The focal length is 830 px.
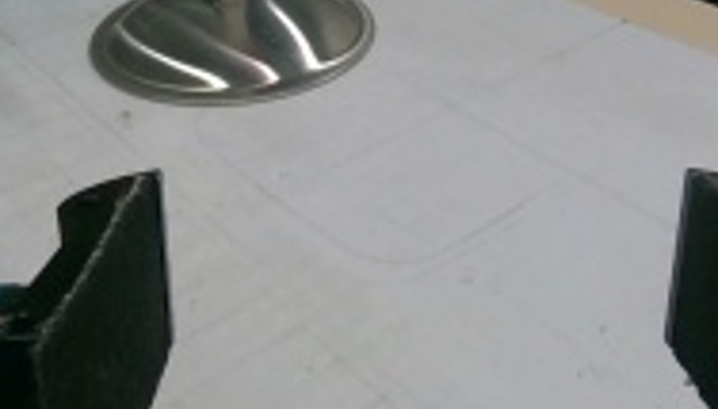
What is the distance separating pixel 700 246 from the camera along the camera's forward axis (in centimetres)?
10.0

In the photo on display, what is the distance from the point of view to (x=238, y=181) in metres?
0.33

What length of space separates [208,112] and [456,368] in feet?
0.60

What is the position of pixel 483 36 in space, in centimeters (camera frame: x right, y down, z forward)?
(6.4, -8.7, 42.9)

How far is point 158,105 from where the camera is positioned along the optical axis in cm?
38.1

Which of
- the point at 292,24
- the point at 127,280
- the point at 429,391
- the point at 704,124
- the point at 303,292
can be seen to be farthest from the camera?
the point at 292,24

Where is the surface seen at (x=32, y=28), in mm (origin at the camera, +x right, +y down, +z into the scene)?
(-180, -97, 449)

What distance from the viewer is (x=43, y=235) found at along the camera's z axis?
0.31 meters

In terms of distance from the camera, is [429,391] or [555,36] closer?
[429,391]

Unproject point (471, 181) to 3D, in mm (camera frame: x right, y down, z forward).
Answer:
(44, -9, 329)

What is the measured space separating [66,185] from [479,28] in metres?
0.22

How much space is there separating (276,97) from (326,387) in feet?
0.57

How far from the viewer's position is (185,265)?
0.29 m

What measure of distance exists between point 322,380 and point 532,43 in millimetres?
238

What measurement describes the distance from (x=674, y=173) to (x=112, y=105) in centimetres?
24.6

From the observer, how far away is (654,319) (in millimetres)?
268

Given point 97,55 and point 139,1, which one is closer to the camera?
point 97,55

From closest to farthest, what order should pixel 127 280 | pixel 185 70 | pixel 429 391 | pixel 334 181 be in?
pixel 127 280
pixel 429 391
pixel 334 181
pixel 185 70

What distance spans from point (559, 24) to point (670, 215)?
162 millimetres

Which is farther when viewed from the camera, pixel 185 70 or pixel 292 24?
pixel 292 24

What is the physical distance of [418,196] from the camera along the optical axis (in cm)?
32.2

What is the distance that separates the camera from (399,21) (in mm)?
445

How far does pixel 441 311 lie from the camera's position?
0.891ft
